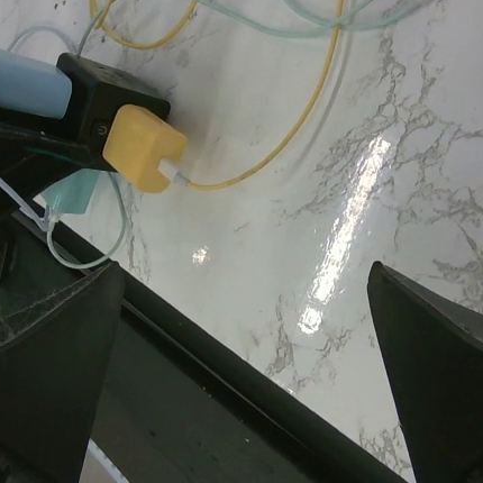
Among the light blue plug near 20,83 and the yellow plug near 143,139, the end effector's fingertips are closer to the yellow plug.
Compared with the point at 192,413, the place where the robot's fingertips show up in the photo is higher.
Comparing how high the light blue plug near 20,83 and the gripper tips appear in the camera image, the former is higher.
